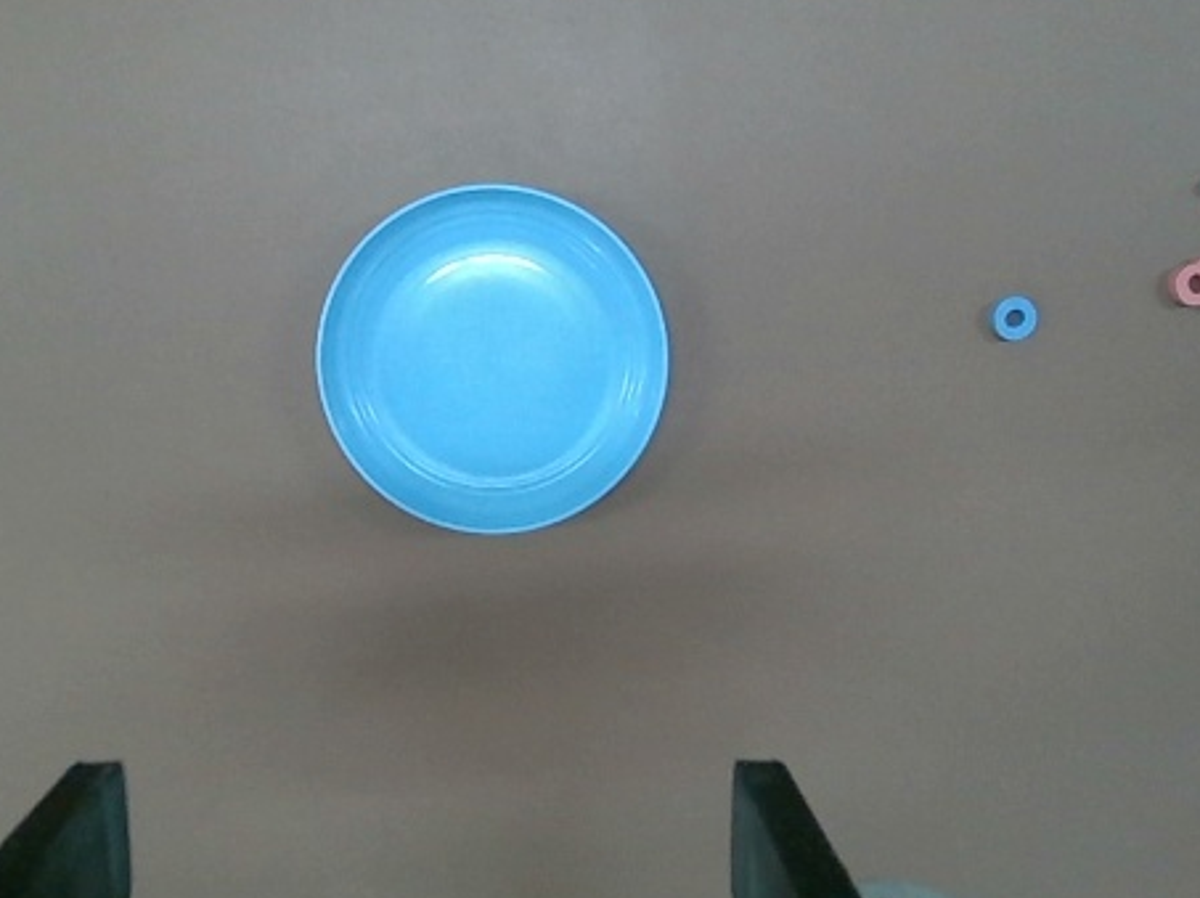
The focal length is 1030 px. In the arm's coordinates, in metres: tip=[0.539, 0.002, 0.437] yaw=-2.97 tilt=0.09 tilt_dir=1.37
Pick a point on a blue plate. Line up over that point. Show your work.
Blue plate: at (494, 332)
Spot straight below the gripper: (506, 371)
Offset right in the image ≈ -0.007 m
Offset up in the image ≈ 0.023 m
Image right, in the arm's axes = (cos(yaw), sin(yaw)) = (cos(-2.97), sin(-2.97)) = (-0.985, -0.171)
Image up, in the arm's axes = (-sin(yaw), cos(yaw)) = (0.171, -0.985)
Move = offset right · image right + offset up · image up = -0.007 · (-0.985, -0.171) + 0.023 · (0.171, -0.985) = (0.011, -0.021) m
New position = tip + move = (0.539, 0.002) + (0.011, -0.021) = (0.550, -0.019) m
Distance to move = √(0.011² + (-0.021)²) = 0.024 m
Already lined up (within 0.02 m)? 0.024 ≥ 0.02, so no
